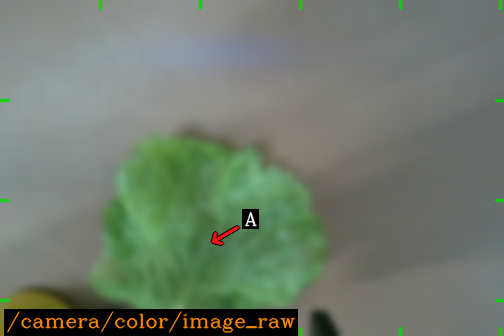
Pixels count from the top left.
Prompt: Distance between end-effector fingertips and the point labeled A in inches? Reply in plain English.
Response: The distance separating the point labeled A from the fingertips is 1.6 inches.

